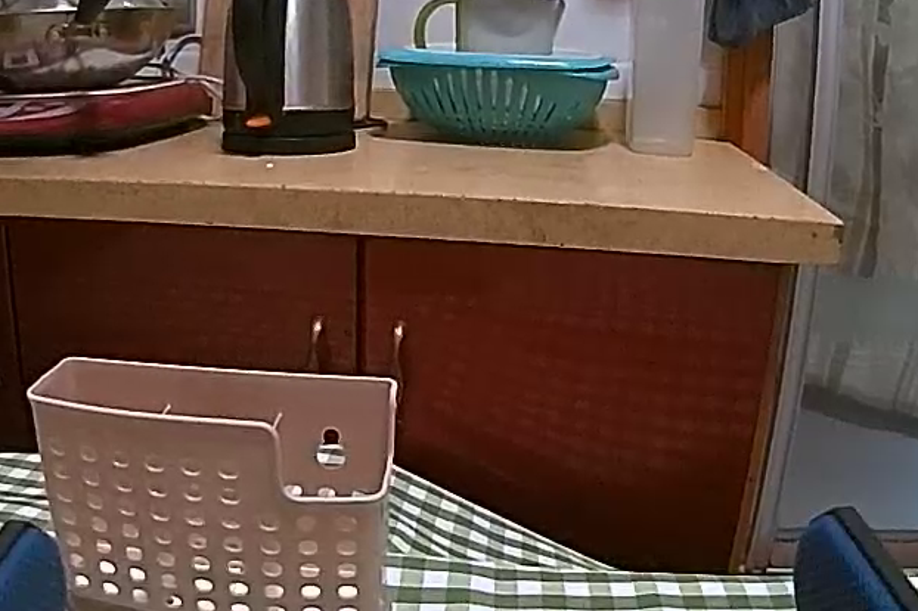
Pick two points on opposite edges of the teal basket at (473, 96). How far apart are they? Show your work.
True size ~ 23.6 cm
Opposite edges: (398, 93), (599, 104)
Size in pixels = sqrt((599 - 398)**2 + (104 - 93)**2) = 201 px
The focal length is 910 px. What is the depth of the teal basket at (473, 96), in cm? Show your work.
Distance from the camera = focal length * true size / size in pixels = 910 * 23.6 / 201 = 106.8 cm
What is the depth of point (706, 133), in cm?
122.7
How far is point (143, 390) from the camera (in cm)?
47.5
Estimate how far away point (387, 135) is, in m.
1.105
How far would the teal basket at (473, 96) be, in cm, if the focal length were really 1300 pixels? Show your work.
Distance from the camera = focal length * true size / size in pixels = 1300 * 23.6 / 201 = 152.6 cm
